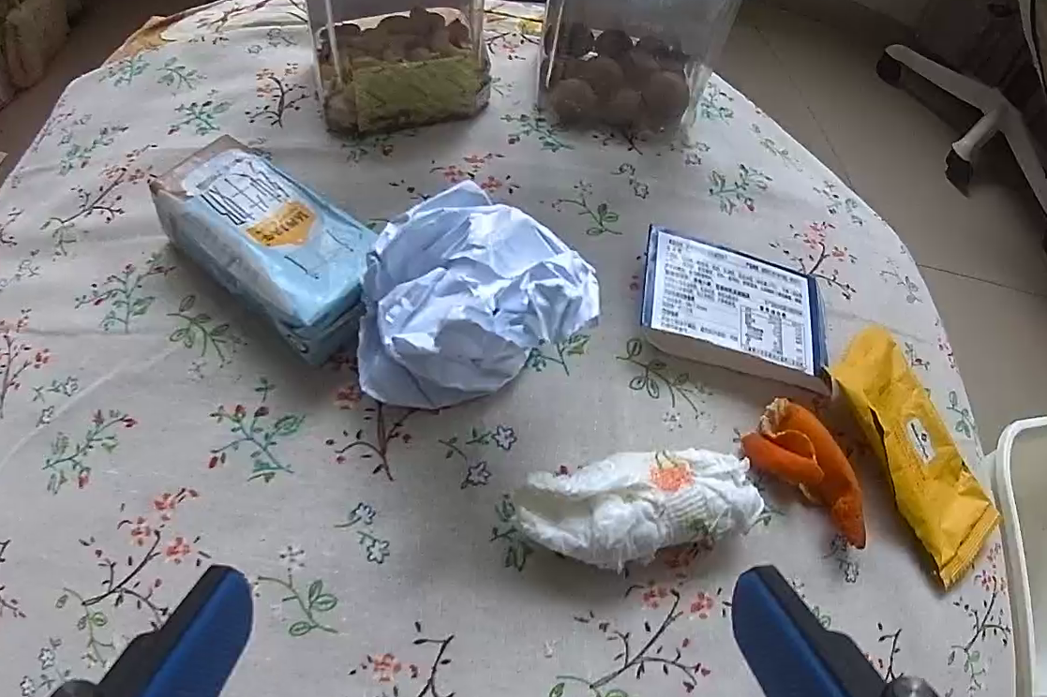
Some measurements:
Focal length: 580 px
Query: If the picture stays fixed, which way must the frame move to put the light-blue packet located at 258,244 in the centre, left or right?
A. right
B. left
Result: B.
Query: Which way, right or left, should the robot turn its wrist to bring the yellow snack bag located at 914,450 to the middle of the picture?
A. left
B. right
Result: B.
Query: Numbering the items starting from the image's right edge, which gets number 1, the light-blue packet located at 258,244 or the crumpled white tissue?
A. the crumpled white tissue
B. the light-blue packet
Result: A.
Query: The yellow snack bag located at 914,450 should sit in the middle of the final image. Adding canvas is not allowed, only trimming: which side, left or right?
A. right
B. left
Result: B.
